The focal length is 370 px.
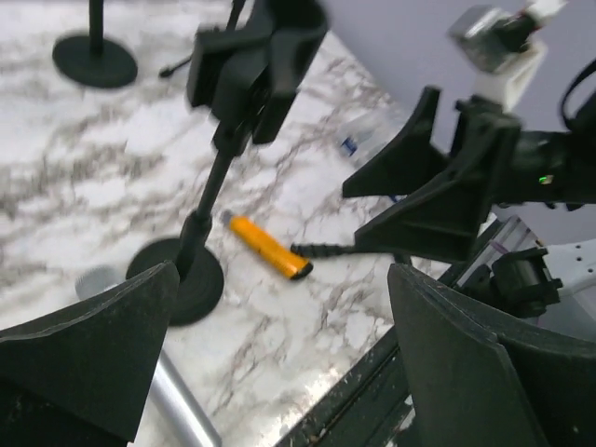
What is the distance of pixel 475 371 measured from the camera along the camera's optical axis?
3.16 inches

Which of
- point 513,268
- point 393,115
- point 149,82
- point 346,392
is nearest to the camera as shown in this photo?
point 346,392

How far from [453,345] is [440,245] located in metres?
0.183

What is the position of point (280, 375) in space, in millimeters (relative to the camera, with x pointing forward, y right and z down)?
(427, -23, 173)

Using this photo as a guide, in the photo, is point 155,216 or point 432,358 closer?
point 432,358

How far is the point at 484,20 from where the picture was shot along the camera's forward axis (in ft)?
0.774

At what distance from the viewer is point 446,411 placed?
0.313 feet

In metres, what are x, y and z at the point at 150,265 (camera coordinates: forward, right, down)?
(0.414, -0.171, 0.043)

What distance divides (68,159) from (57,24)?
256 millimetres

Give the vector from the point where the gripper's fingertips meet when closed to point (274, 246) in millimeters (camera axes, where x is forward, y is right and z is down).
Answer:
(336, -28, 6)

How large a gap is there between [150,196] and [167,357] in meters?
0.207

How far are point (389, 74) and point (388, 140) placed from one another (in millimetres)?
225

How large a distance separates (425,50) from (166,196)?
0.641 metres

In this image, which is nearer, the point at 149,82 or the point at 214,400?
the point at 214,400

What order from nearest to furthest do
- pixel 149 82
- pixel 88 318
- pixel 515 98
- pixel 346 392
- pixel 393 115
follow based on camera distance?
pixel 88 318 < pixel 515 98 < pixel 346 392 < pixel 149 82 < pixel 393 115

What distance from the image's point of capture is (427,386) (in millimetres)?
107

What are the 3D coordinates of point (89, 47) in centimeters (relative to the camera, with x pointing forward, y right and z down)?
(51.6, -30.1, -25.9)

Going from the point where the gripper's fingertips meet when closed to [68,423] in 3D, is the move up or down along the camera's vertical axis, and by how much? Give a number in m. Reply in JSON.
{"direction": "down", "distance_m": 0.023}

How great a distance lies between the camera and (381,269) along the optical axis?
1.874ft

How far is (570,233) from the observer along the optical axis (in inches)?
29.12

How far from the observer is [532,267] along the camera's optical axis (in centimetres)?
49.4

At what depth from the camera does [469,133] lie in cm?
23.4

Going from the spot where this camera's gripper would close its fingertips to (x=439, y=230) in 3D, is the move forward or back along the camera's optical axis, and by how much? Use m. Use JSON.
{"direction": "forward", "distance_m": 0.104}

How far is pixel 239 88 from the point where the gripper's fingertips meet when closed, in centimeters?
8.8

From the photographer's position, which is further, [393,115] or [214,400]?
[393,115]

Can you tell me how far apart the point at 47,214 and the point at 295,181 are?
13.29 inches

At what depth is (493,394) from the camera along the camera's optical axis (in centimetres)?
7.3
